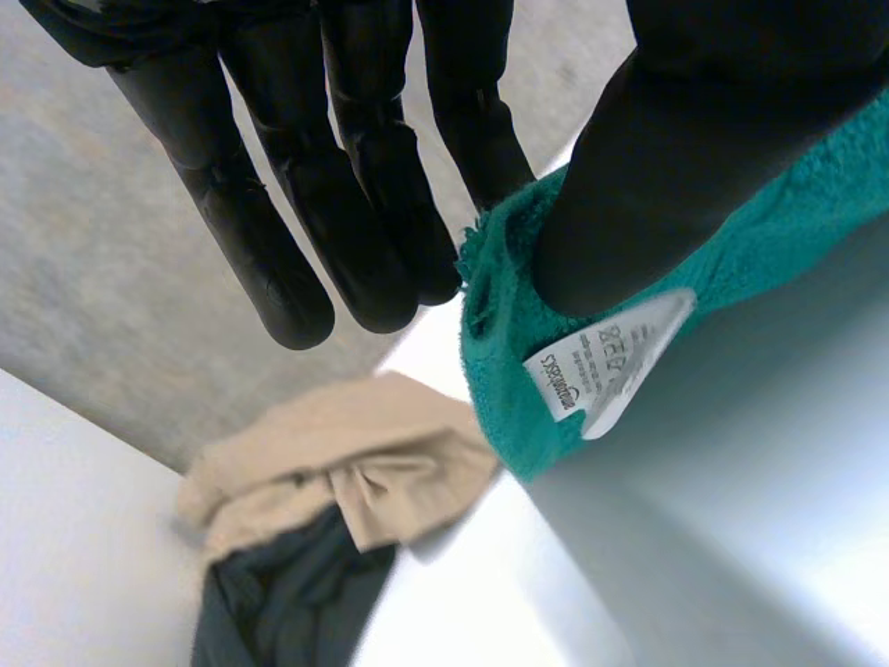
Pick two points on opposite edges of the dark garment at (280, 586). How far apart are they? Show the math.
True size ~ 13.3 cm
Edges: (204, 586), (382, 586)
Size in pixels = 382 - 204 = 178 px
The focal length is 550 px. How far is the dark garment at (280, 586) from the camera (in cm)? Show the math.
Distance from the camera = focal length * true size / size in pixels = 550 * 13.3 / 178 = 41.1 cm
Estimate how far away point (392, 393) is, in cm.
51.5
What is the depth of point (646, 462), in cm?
33.1
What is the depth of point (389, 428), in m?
0.440
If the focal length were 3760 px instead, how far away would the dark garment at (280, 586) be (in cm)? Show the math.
Distance from the camera = focal length * true size / size in pixels = 3760 * 13.3 / 178 = 280.9 cm
